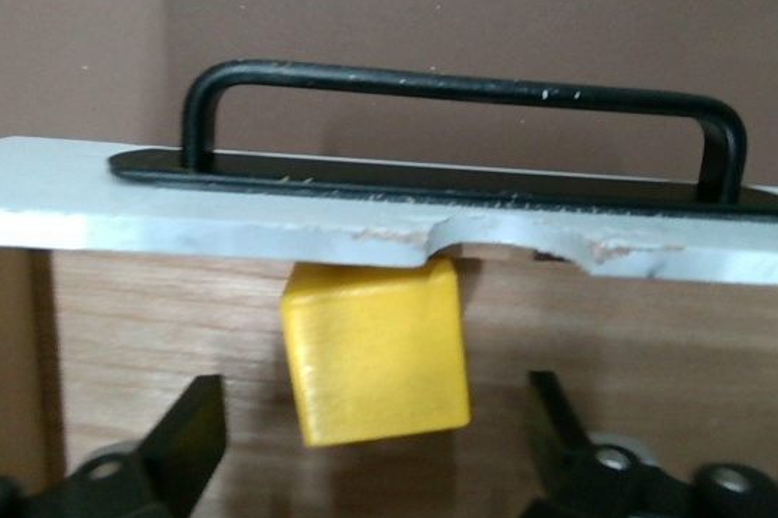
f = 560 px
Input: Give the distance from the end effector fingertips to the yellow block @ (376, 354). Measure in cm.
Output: 2.0 centimeters.
